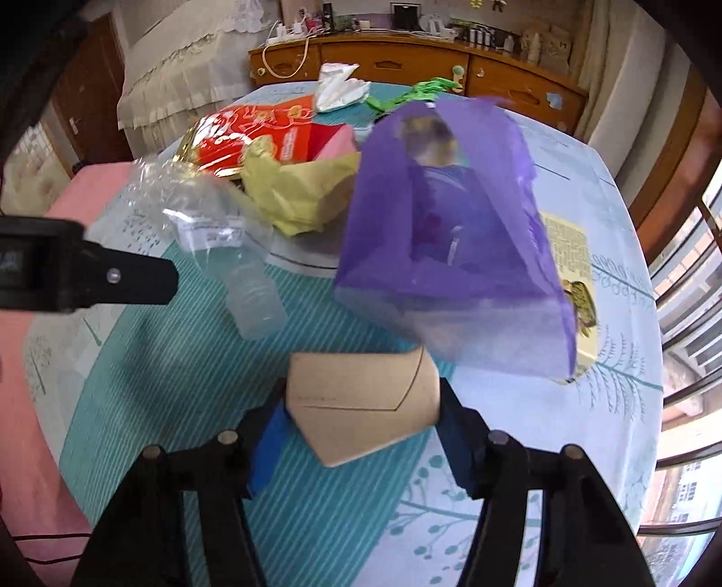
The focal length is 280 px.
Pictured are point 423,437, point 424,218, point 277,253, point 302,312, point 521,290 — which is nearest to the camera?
point 521,290

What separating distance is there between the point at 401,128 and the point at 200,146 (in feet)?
0.71

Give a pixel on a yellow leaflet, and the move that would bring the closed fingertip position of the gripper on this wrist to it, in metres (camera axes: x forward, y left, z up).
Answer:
[569, 271], offset (-0.011, -0.110, 0.057)

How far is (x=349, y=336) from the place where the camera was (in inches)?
5.55

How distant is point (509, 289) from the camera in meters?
0.07

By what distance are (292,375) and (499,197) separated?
0.320 ft

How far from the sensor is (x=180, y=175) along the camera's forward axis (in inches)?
6.12

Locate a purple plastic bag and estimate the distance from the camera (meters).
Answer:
(451,235), 0.081 meters

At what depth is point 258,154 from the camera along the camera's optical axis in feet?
0.48

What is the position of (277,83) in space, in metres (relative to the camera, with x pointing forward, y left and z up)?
(0.761, 0.330, 0.875)

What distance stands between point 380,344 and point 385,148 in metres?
0.09

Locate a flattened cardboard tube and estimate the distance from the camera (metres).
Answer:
[361, 402], 0.101 metres

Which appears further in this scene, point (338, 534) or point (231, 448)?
point (338, 534)

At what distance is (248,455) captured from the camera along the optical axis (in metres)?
0.07

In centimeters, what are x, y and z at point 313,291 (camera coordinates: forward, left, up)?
(15.5, 2.8, 1.1)

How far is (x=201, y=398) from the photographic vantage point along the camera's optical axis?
4.97 inches

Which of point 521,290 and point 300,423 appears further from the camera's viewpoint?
point 300,423

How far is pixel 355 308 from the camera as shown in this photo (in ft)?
0.39

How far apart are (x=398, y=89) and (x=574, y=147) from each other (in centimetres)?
29.1

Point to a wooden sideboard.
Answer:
(406, 63)

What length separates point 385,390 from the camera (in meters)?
0.10
